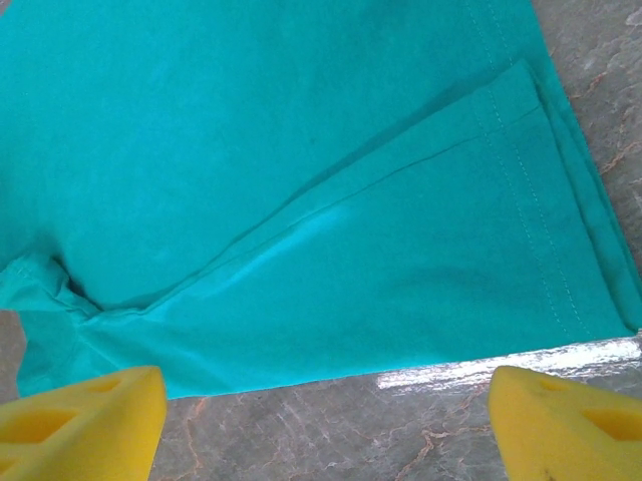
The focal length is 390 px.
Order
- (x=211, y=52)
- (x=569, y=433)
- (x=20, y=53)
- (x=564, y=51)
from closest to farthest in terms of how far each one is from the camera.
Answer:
(x=569, y=433) → (x=564, y=51) → (x=211, y=52) → (x=20, y=53)

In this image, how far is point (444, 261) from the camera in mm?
173

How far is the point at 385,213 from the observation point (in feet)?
0.599

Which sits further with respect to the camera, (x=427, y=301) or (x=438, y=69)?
(x=427, y=301)

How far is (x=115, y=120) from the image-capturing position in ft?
0.881

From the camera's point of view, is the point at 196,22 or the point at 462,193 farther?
the point at 196,22

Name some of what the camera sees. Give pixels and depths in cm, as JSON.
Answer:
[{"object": "doubled sleeve", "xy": [422, 260], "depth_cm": 17.9}]

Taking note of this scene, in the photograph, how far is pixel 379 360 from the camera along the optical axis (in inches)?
8.05

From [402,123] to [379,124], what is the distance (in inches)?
0.42

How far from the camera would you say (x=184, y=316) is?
28.3cm

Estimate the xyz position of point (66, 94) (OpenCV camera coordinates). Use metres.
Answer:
(-0.193, -0.107, 0.290)

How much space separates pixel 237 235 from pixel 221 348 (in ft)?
0.282

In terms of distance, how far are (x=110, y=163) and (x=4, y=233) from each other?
0.773 feet

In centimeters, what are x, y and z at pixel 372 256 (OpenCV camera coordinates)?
(2.3, 0.9, 19.2)

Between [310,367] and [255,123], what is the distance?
14.2 cm

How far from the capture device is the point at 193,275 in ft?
0.879

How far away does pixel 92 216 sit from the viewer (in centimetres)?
31.6

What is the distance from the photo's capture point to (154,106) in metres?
0.245
